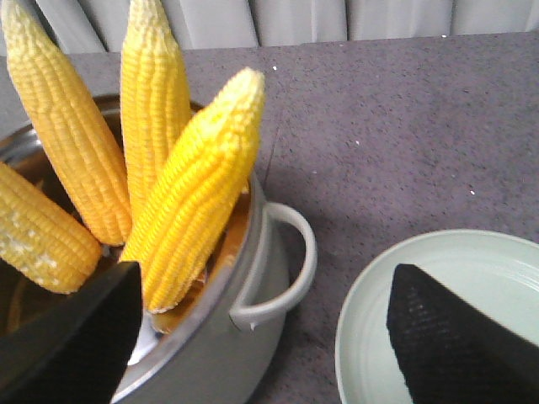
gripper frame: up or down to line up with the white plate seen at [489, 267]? down
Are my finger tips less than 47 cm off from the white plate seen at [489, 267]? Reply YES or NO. YES
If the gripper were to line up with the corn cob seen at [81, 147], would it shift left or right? left
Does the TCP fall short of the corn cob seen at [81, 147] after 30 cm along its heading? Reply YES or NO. NO
